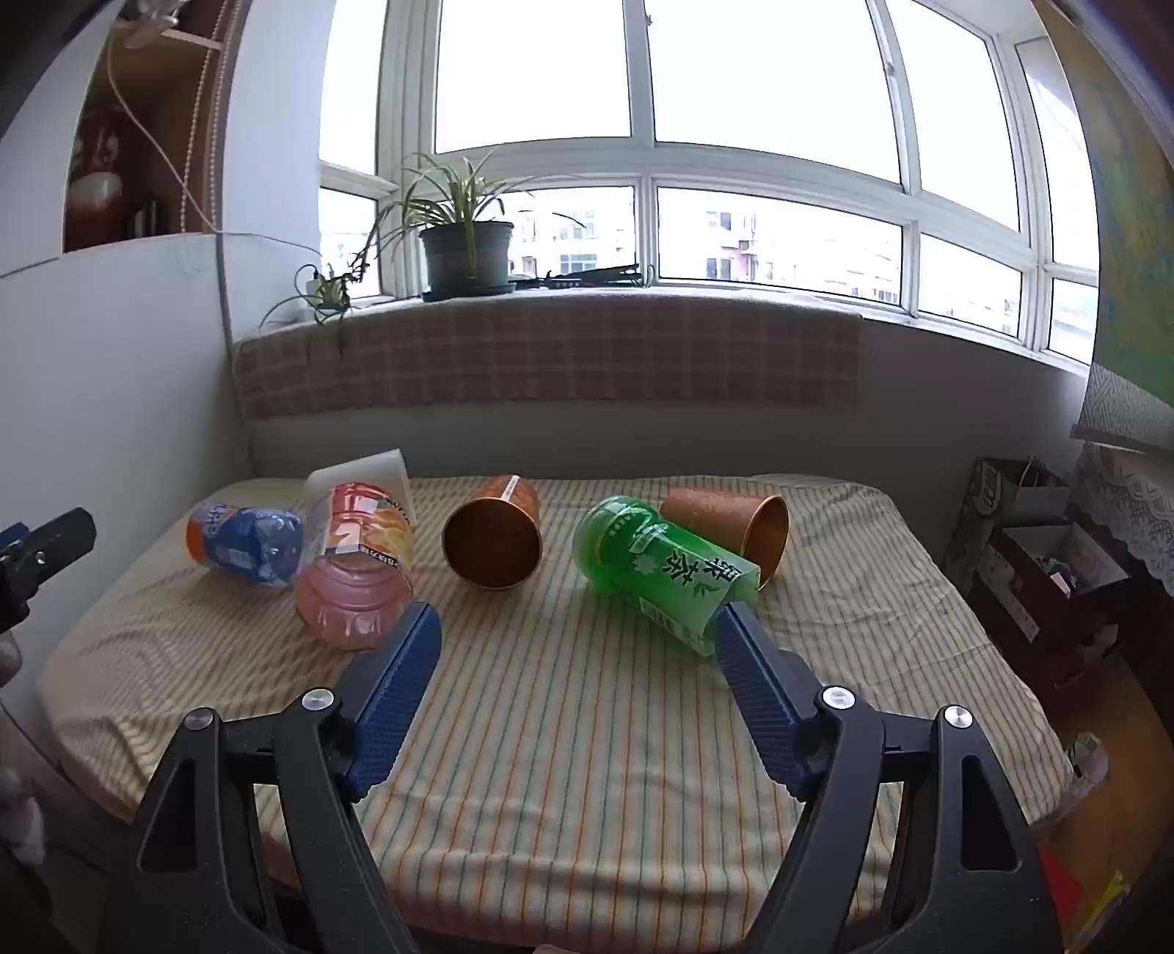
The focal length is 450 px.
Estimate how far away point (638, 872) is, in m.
0.14
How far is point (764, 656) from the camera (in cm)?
8.4
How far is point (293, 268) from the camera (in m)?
0.67
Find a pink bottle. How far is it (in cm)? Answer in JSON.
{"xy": [352, 591], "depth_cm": 23.8}
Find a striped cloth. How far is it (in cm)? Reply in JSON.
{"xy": [580, 793], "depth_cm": 18.1}
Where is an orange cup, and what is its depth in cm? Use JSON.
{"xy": [491, 538], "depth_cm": 34.5}
